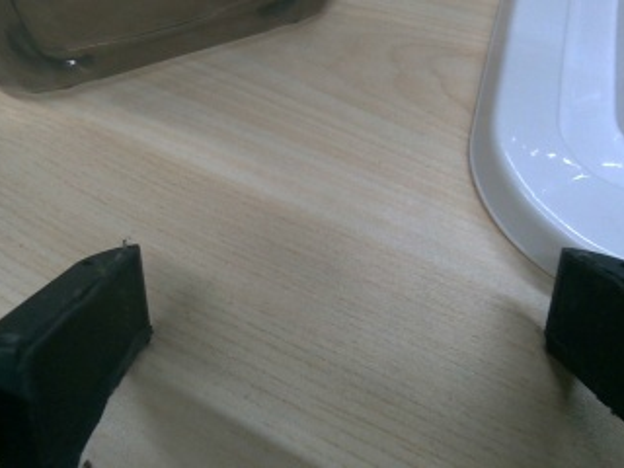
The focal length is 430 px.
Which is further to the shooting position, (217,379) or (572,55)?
(572,55)

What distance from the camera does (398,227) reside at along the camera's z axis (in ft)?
0.364

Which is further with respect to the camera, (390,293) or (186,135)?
(186,135)

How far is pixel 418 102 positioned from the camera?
13.1cm

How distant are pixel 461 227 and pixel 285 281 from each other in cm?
4.8

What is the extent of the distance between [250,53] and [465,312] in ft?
0.345

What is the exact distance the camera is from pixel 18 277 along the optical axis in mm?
104

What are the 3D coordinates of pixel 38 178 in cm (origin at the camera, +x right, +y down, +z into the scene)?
(-7.7, -1.6, 11.7)

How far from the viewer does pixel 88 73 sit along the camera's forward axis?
5.28 inches

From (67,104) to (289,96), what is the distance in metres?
0.069

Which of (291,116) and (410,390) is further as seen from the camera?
(291,116)

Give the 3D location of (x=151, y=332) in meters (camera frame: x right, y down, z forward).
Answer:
(-0.037, 0.023, 0.097)

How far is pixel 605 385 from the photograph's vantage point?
0.072 metres

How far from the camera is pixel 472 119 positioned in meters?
0.128

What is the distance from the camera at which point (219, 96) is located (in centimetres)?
13.2

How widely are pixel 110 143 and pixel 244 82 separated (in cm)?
4.5

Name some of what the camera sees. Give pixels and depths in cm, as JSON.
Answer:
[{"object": "bin", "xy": [119, 38], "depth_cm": 13.7}]

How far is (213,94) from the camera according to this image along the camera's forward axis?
13.2 cm
